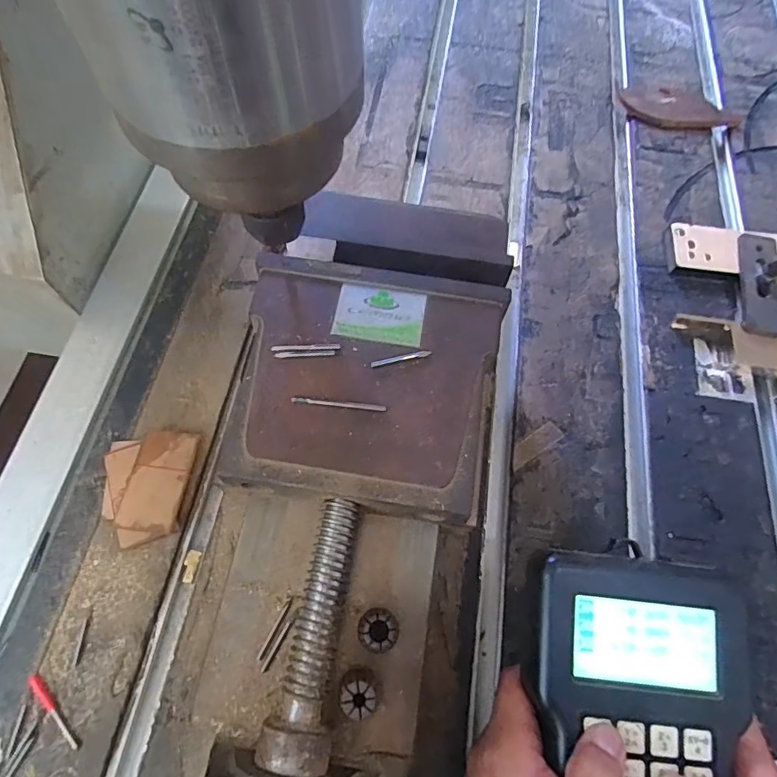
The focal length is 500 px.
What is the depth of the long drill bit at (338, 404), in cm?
25.9
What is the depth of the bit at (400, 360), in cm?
27.1
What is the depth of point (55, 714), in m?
0.28
